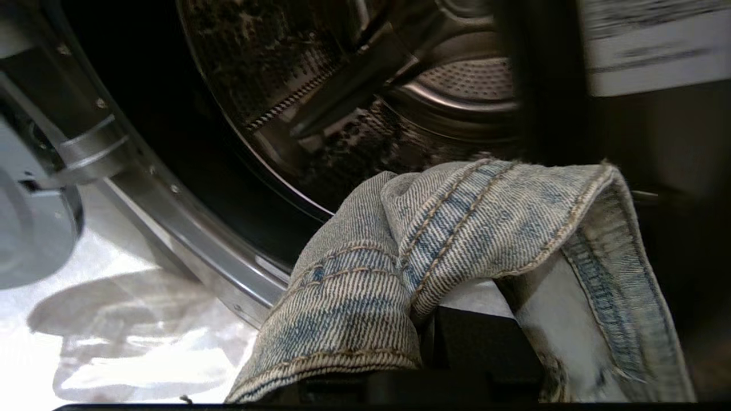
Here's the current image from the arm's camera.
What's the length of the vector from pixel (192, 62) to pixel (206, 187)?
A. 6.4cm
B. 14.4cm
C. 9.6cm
B. 14.4cm
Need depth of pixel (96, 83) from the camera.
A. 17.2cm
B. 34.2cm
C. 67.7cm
B. 34.2cm
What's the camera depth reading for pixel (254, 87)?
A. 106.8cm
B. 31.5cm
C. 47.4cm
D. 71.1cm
C. 47.4cm
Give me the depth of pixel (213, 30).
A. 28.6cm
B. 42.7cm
B. 42.7cm
